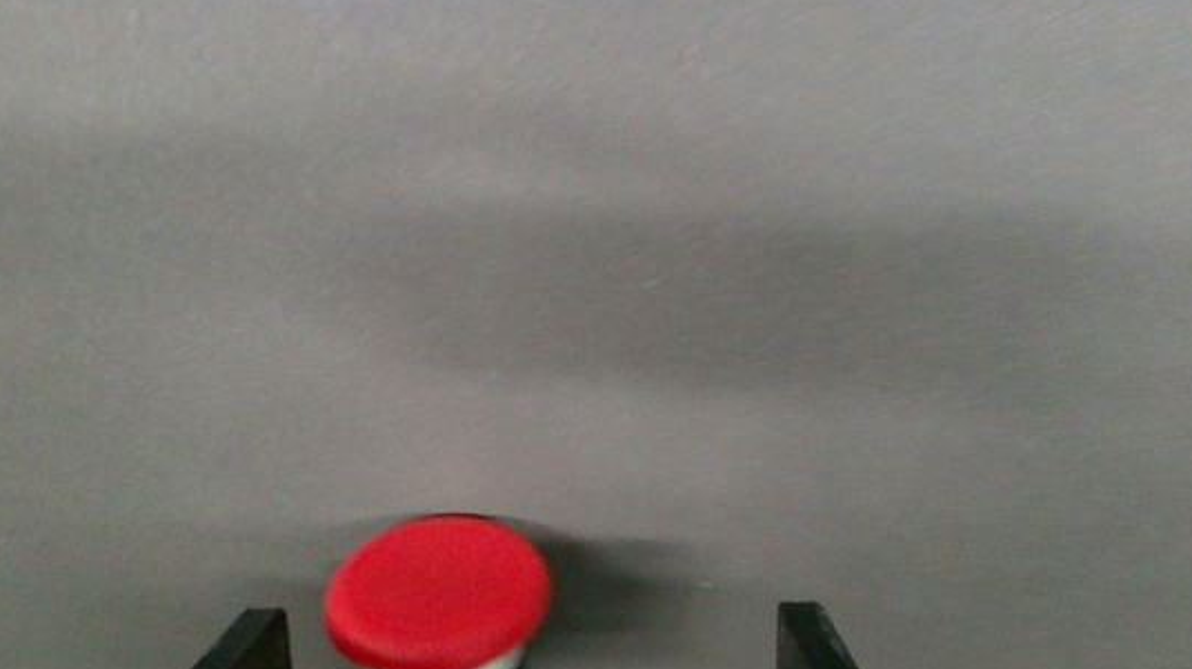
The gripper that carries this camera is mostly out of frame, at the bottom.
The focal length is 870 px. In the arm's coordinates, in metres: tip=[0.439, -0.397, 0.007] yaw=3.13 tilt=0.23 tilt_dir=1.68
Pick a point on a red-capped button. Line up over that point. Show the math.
Red-capped button: pixel (439, 596)
Where the gripper would land: (537, 664)
Gap right in the picture ~ -0.016 m
Gap up in the picture ~ 0.023 m
Picture right, in the arm's axes = (cos(yaw), sin(yaw)) = (cos(3.13), sin(3.13)) = (-1.000, 0.012)
Picture up, in the arm's axes = (-sin(yaw), cos(yaw)) = (-0.012, -1.000)
Move = gap right * picture right + gap up * picture up = -0.016 * (-1.000, 0.012) + 0.023 * (-0.012, -1.000) = (0.016, -0.023) m
Target = tip + move = (0.439, -0.397) + (0.016, -0.023) = (0.455, -0.420) m
Length of the move = sqrt(0.016**2 + (-0.023)**2) = 0.028 m
Lined up already (within 0.02 m)? 0.028 >= 0.02, so no
